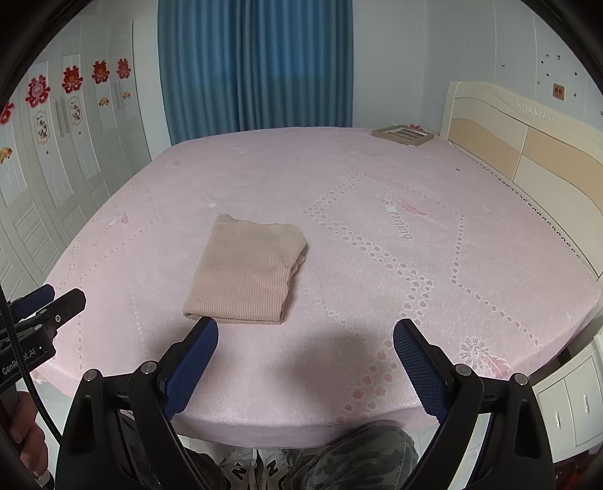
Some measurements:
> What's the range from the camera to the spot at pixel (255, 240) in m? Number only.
0.511
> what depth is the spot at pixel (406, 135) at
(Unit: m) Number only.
1.366
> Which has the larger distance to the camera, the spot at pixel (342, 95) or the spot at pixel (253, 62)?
spot at pixel (342, 95)
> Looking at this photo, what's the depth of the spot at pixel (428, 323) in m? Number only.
0.371
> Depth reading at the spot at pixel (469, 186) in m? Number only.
0.837
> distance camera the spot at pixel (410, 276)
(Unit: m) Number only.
0.456
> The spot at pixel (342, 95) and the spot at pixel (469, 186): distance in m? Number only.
1.593
